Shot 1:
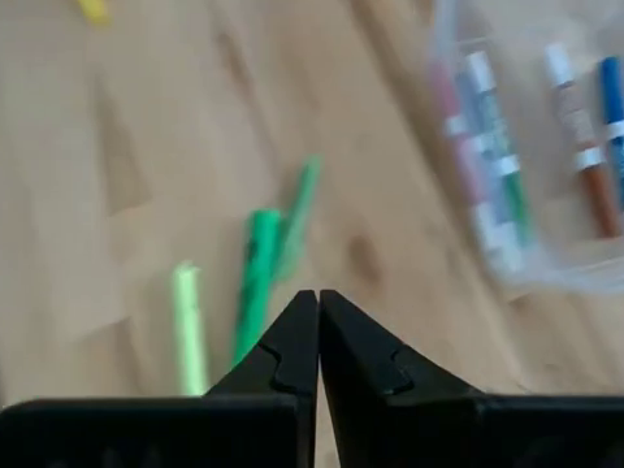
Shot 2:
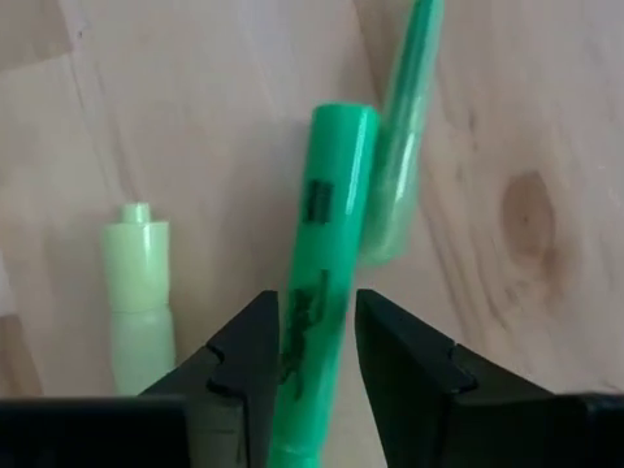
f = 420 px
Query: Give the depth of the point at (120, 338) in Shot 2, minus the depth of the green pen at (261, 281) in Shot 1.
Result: -0.150m
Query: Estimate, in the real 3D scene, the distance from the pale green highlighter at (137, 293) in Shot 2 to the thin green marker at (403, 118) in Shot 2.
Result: ~0.085m
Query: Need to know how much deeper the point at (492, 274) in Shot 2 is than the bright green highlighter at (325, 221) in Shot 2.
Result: ~0.021m
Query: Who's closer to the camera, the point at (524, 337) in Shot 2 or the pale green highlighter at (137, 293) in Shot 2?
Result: the pale green highlighter at (137, 293) in Shot 2
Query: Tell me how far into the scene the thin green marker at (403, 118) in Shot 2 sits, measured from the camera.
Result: ~0.118m
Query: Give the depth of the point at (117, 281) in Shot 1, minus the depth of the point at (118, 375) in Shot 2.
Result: 0.160m
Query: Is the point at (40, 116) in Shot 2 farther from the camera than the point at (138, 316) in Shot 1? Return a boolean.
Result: false
